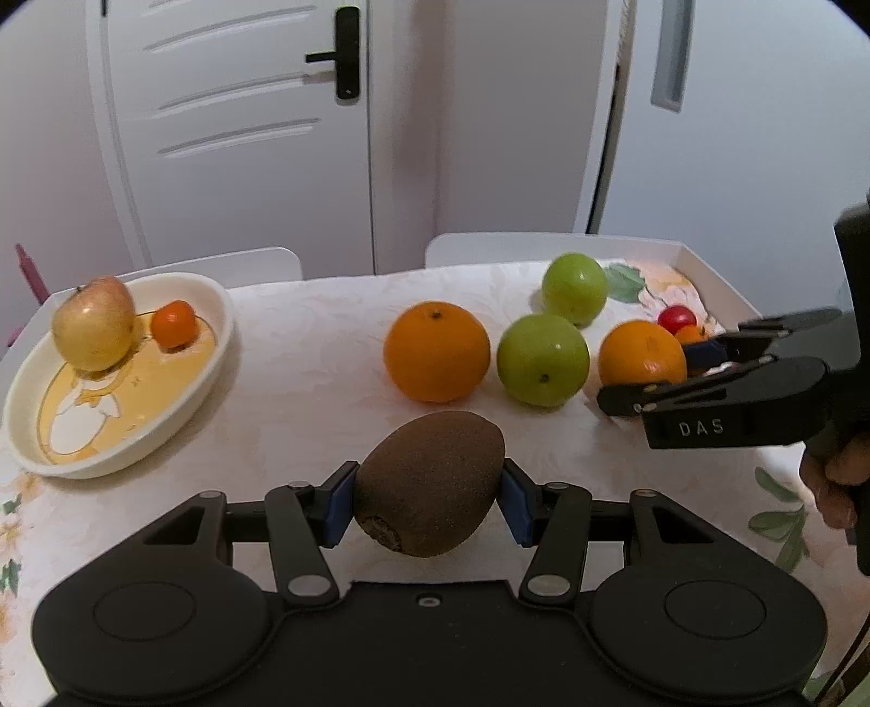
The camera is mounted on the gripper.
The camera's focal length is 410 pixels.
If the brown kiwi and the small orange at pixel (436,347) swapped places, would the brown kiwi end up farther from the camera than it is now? yes
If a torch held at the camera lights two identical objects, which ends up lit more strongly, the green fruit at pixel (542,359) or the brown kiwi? the brown kiwi
